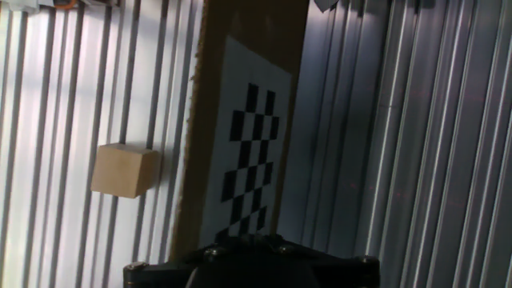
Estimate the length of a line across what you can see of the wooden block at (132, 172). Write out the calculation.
Physical size ≈ 8.6 cm
Opposite edges: (95, 165), (154, 177)
Apparent size = √((154 - 95)² + (177 - 165)²) = 60 px
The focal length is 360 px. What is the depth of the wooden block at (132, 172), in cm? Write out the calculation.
Distance = focal length × physical size / apparent size = 360 × 8.6 / 60 = 51.6 cm
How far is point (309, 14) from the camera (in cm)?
52.1
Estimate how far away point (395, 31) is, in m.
0.521
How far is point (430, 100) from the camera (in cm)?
52.6
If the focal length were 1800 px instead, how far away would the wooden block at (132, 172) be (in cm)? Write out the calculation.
Distance = focal length × physical size / apparent size = 1800 × 8.6 / 60 = 258.0 cm
